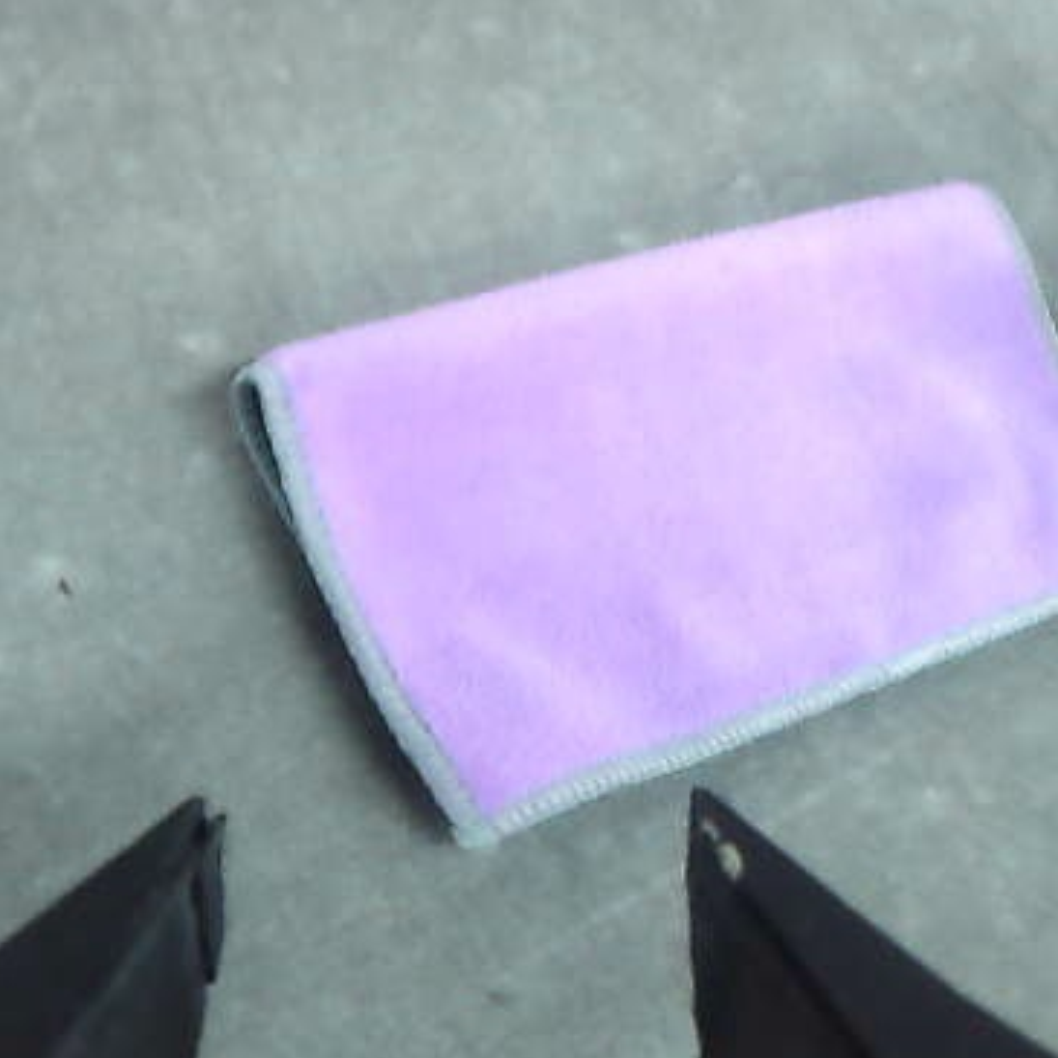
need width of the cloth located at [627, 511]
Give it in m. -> about 0.126 m
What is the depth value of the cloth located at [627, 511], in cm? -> about 32.2 cm
